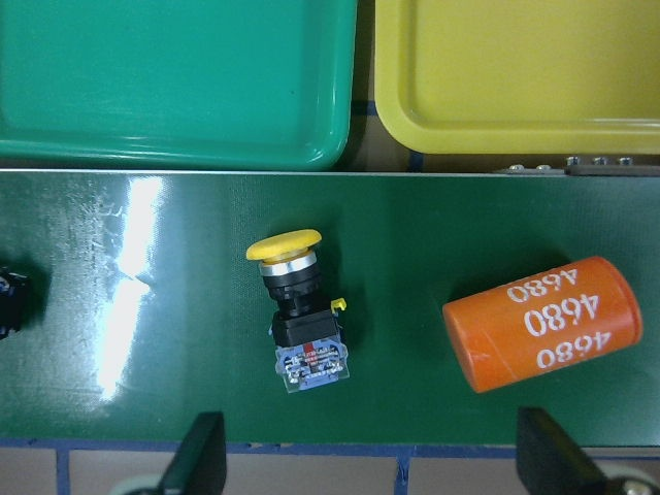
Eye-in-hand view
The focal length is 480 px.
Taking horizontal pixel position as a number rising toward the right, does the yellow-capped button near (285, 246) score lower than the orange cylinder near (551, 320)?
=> yes
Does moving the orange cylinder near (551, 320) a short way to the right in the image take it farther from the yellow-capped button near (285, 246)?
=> yes
